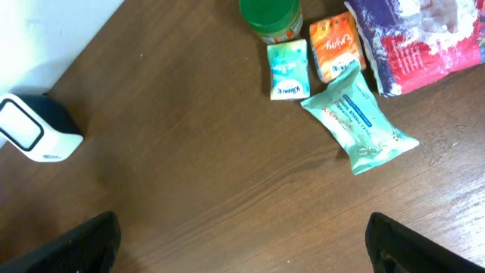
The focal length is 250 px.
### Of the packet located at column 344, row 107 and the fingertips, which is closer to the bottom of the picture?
The fingertips are closer to the bottom edge than the packet located at column 344, row 107.

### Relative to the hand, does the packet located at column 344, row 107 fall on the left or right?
Right, I think.

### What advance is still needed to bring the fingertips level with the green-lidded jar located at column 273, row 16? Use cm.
That'd be 22.8 centimeters.

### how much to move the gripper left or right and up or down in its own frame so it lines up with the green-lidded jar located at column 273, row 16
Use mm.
It's 35 millimeters right and 79 millimeters up.

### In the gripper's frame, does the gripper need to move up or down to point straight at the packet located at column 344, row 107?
Shift down.

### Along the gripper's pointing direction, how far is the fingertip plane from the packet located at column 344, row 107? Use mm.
211 millimeters from the fingertips.

